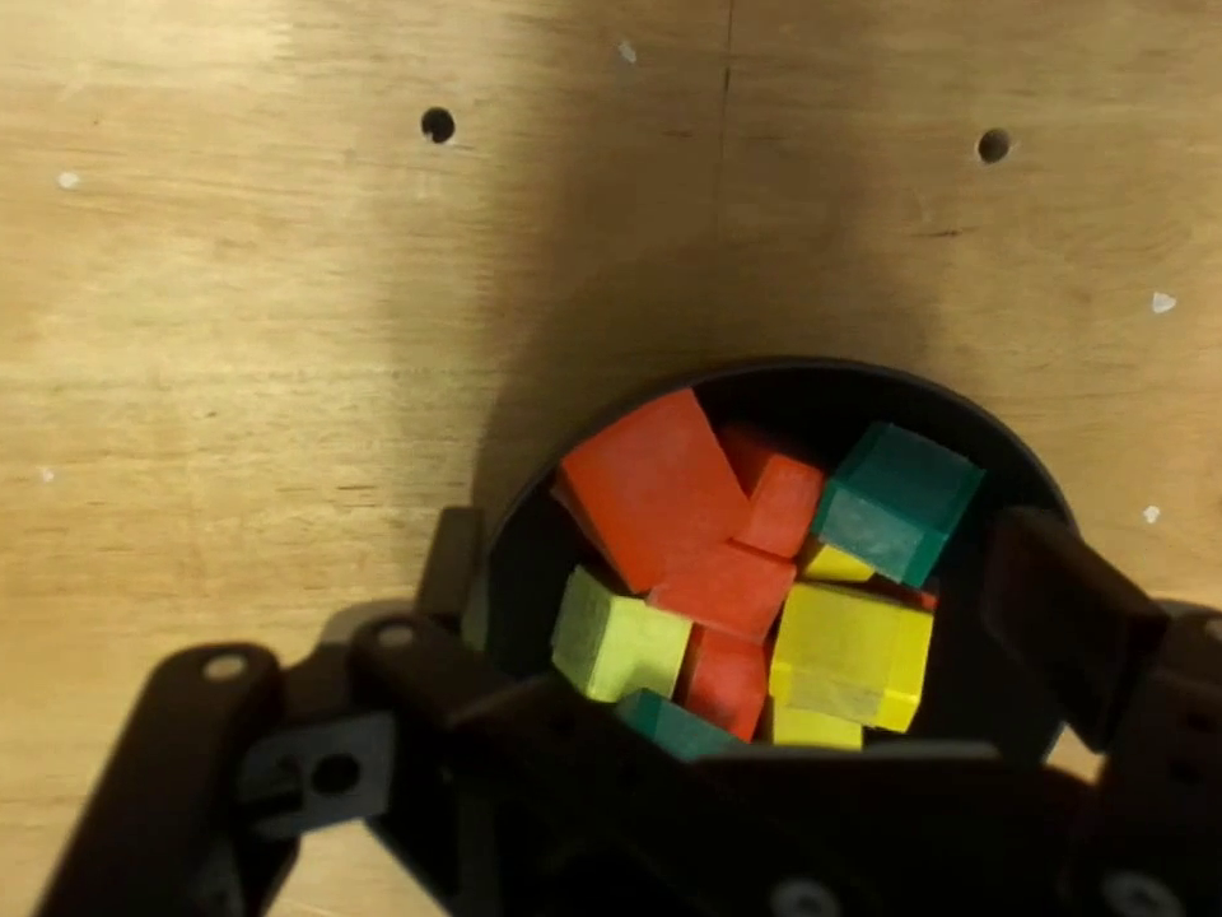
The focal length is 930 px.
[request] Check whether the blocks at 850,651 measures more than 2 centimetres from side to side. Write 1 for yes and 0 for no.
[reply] 1
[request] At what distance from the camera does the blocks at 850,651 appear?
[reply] Approx. 26.6 centimetres.
